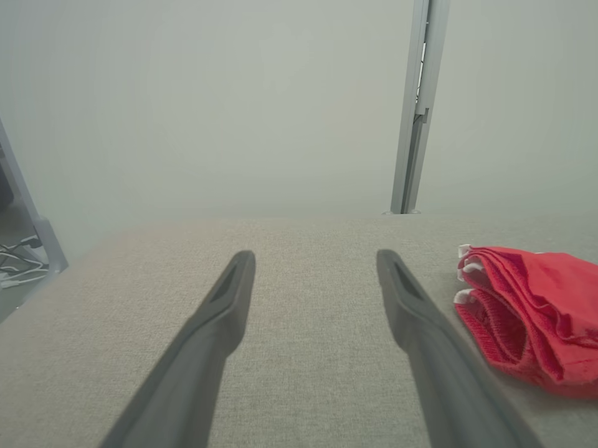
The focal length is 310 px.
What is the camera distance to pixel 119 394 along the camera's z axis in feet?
0.692

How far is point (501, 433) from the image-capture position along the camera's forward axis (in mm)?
46

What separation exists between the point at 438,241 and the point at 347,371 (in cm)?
24.0

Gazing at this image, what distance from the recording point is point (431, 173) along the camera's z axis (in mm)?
772

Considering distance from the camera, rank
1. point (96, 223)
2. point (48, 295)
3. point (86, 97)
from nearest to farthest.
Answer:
point (48, 295)
point (86, 97)
point (96, 223)

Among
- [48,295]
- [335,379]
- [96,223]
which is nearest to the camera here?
[335,379]

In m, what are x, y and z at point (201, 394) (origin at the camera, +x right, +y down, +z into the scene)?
(-0.020, 0.035, 0.061)

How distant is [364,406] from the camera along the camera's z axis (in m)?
0.192

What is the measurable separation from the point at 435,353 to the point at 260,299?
0.242 meters

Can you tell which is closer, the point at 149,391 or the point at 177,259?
the point at 149,391

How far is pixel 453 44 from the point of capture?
25.65 inches

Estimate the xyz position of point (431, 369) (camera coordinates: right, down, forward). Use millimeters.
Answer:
(29, 32, 64)

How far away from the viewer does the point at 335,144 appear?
0.739 metres

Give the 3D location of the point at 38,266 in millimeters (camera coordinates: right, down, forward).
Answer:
(-941, 153, 1139)

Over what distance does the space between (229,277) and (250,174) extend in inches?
27.68

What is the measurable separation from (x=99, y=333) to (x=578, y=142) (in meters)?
1.031

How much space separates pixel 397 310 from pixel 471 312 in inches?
8.29

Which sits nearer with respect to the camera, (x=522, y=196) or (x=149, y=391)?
(x=149, y=391)

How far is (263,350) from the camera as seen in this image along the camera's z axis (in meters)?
0.236

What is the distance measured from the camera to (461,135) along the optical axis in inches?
28.65

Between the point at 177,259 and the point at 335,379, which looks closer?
the point at 335,379

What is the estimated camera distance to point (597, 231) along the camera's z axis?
40.2 cm

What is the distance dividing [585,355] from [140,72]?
2.692 ft
